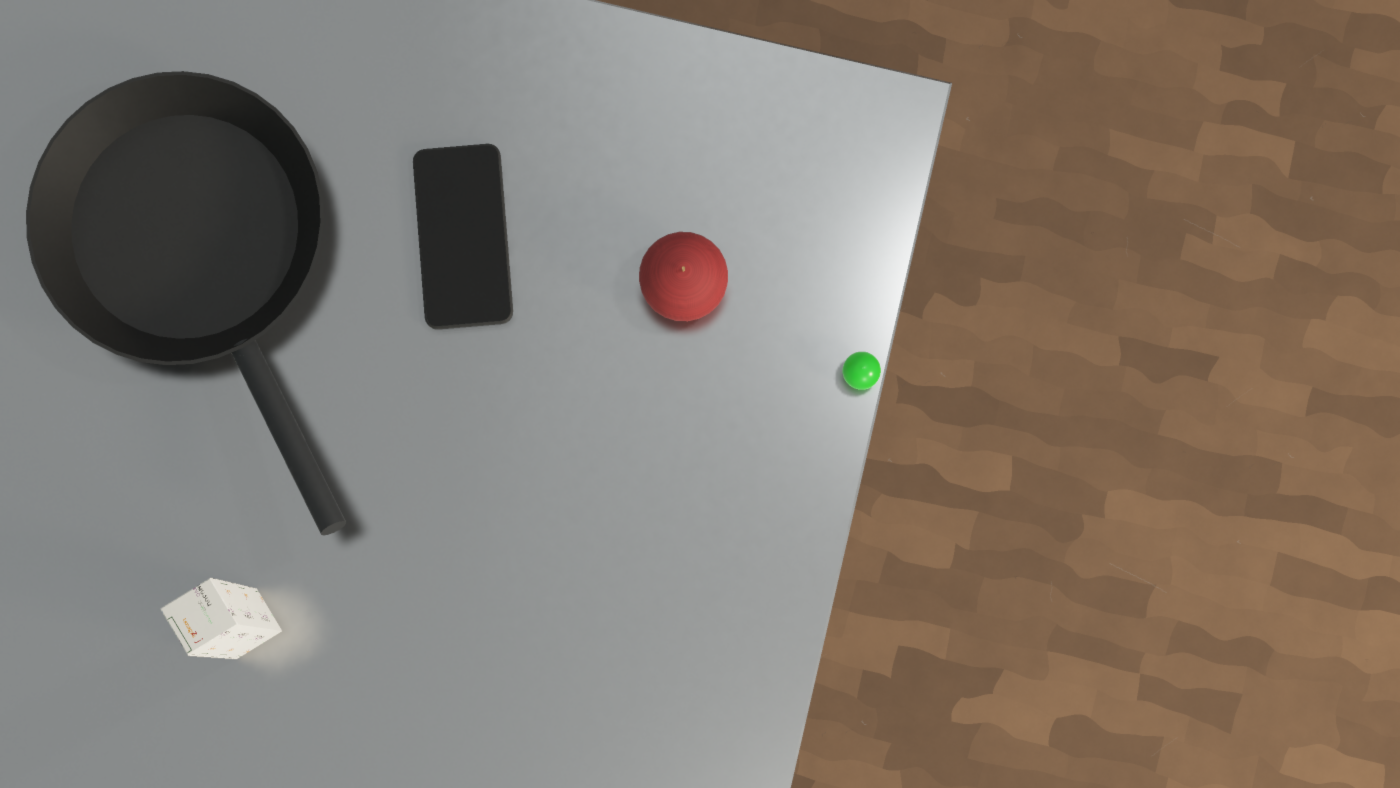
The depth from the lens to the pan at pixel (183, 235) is 216 cm.
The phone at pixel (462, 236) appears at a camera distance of 216 cm.
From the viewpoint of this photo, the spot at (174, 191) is 216 cm away.
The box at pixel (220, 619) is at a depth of 192 cm.
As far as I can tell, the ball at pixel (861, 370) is 212 cm from the camera.
